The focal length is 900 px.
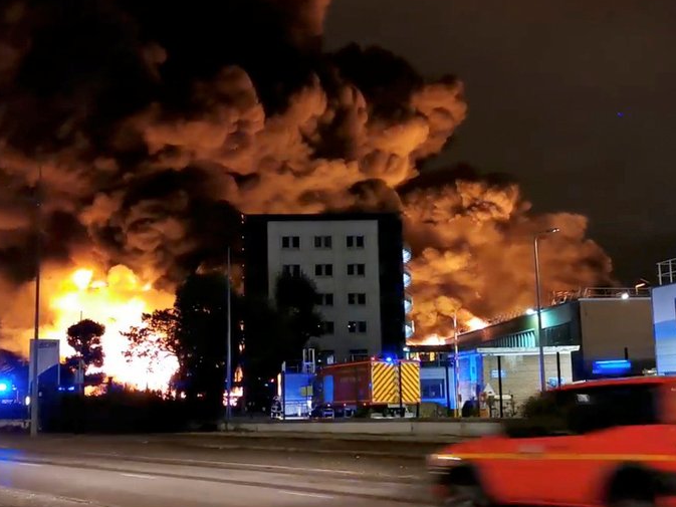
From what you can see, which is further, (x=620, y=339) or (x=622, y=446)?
(x=620, y=339)

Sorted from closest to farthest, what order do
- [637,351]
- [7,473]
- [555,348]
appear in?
[7,473] < [555,348] < [637,351]

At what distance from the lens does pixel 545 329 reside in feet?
224

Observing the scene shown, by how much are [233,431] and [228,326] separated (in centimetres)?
662

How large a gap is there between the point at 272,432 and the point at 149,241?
37.1m

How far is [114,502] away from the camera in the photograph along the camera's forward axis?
13751 mm

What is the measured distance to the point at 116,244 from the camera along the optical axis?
71368 millimetres

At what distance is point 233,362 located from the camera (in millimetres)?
56830

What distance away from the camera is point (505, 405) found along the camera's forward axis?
42762mm

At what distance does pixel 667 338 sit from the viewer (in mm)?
47295

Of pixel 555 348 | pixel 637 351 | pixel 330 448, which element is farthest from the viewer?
pixel 637 351

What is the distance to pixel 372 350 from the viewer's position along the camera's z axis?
79277 millimetres

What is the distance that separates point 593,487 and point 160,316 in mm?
52781

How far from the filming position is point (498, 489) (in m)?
10.2

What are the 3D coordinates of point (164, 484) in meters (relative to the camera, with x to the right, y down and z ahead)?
(-3.19, 4.24, 16.60)

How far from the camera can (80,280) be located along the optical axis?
72922 millimetres

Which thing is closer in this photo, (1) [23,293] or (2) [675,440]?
(2) [675,440]

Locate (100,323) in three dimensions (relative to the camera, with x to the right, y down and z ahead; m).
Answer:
(-18.31, 5.43, 69.81)

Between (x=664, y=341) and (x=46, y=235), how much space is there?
48.2 meters

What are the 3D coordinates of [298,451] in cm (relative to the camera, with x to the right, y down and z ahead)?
(-110, 553, 2529)

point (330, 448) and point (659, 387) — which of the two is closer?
point (659, 387)

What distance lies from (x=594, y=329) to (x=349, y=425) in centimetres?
3368

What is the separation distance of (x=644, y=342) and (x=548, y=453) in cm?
5673
